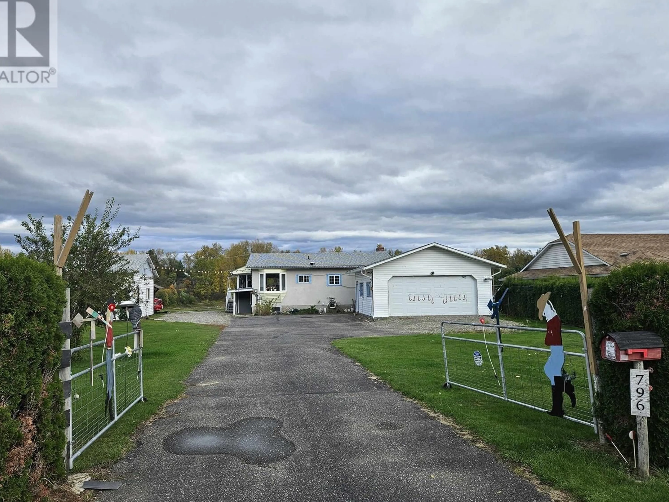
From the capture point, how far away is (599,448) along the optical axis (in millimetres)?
4716

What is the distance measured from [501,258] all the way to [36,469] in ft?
205

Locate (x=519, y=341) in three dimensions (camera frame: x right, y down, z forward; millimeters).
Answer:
(5965, 2915, 14539)

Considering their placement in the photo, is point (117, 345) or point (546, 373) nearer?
point (546, 373)

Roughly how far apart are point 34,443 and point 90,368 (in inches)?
71.7

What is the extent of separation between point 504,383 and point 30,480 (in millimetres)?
5887

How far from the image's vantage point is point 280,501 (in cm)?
378

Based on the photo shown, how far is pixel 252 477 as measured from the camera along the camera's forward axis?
427 centimetres

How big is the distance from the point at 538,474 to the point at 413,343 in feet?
33.3

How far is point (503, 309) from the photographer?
27.4m

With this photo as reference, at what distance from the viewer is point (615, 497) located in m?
3.66

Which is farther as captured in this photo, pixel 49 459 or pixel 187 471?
pixel 187 471

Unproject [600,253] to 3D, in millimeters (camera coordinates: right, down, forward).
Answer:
(15043, 167, 25583)

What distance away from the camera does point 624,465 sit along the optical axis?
428cm

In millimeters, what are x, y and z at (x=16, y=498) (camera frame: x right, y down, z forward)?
(-2336, 1818, 3276)

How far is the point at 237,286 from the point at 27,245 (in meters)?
28.3

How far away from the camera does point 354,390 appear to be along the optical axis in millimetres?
7810

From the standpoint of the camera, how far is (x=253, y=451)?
4.95 metres

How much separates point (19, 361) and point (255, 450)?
2.58m

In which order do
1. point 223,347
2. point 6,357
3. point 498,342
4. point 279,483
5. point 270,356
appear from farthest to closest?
point 223,347, point 270,356, point 498,342, point 279,483, point 6,357

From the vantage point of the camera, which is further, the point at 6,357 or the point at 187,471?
the point at 187,471

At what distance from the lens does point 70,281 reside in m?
10.6

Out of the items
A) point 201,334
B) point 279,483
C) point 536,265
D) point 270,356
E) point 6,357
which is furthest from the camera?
point 536,265
